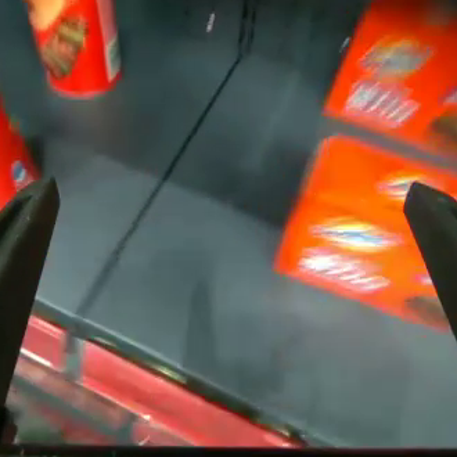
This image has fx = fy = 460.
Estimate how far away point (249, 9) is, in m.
0.41
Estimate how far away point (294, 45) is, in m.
0.42
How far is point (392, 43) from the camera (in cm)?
34.6
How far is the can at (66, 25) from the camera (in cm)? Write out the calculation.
True span ≈ 6.1 cm
Edges: (33, 30), (113, 19)
Span in the image = √((113 - 33)² + (30 - 19)²) = 81 px
Depth = focal length · true span / span in the image = 460 · 6.1 / 81 = 34.6 cm
